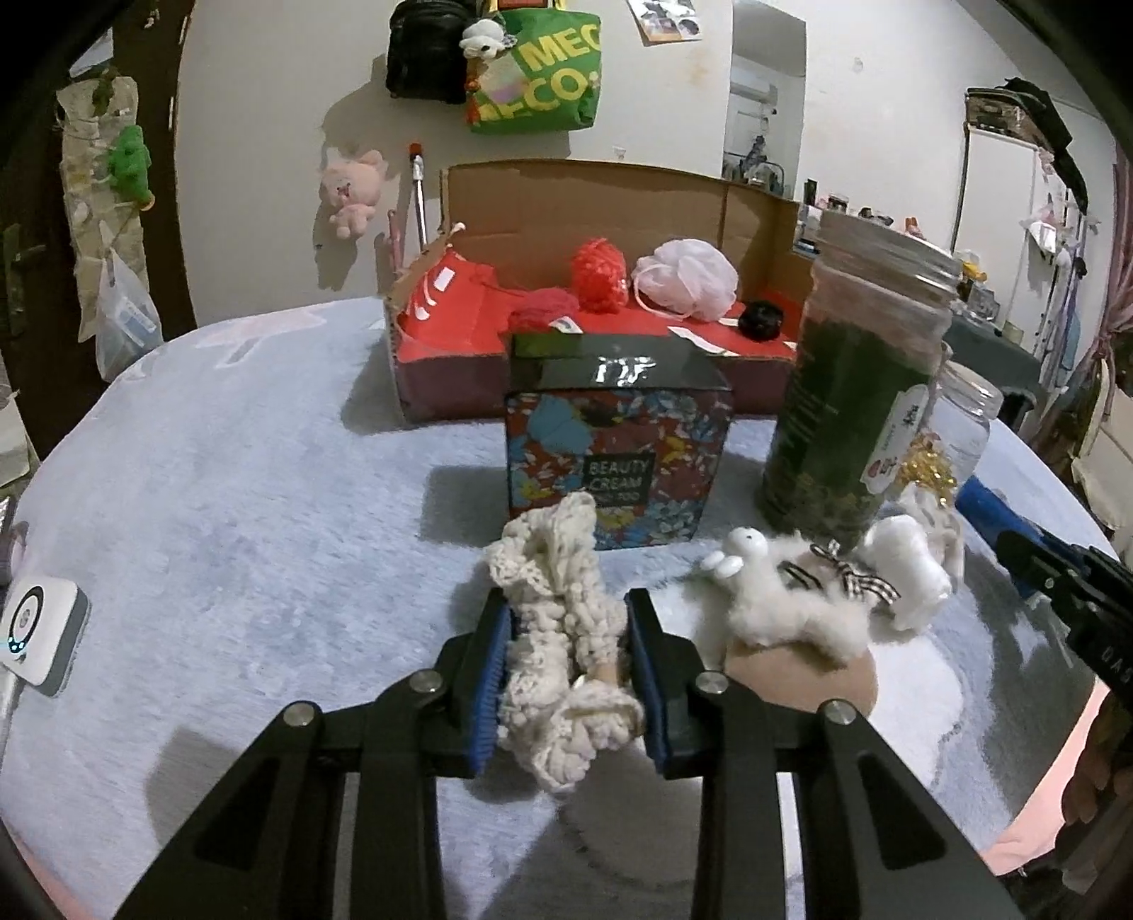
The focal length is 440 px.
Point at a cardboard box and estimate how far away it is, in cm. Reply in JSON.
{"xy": [627, 420], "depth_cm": 12.0}
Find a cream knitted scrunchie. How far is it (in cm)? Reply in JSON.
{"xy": [564, 700], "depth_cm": 8.0}
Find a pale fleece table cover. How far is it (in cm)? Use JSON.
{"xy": [265, 544], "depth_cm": 14.1}
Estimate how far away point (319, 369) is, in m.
0.258
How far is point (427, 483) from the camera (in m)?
0.174
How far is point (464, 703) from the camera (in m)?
0.072
